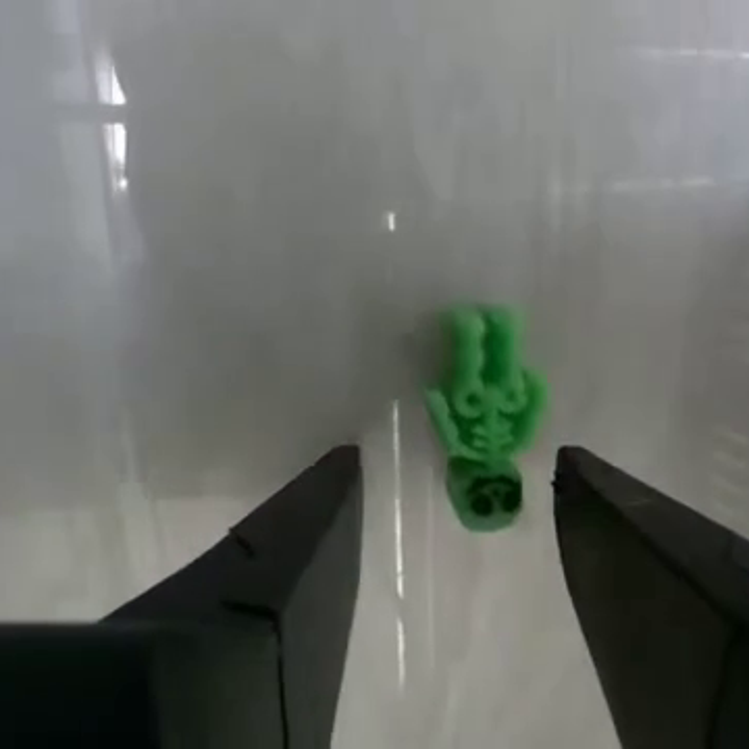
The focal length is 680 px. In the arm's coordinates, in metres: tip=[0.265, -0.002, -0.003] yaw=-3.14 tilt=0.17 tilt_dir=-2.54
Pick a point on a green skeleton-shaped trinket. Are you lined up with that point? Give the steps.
Green skeleton-shaped trinket: pixel (481, 433)
Going straight down, the gripper lands at: (476, 486)
Error right in the image: about -0.001 m
Error up in the image: about 0.011 m
Image right, in the arm's axes = (cos(yaw), sin(yaw)) = (cos(-3.14), sin(-3.14)) = (-1.000, -0.002)
Image up, in the arm's axes = (-sin(yaw), cos(yaw)) = (0.002, -1.000)
Move = error right * image right + error up * image up = -0.001 * (-1.000, -0.002) + 0.011 * (0.002, -1.000) = (0.001, -0.011) m
New position = tip + move = (0.265, -0.002) + (0.001, -0.011) = (0.266, -0.013) m
Distance to move = sqrt(0.001^2 + (-0.011)^2) = 0.011 m
Lined up (within 0.02 m)? 0.011 < 0.02, so yes
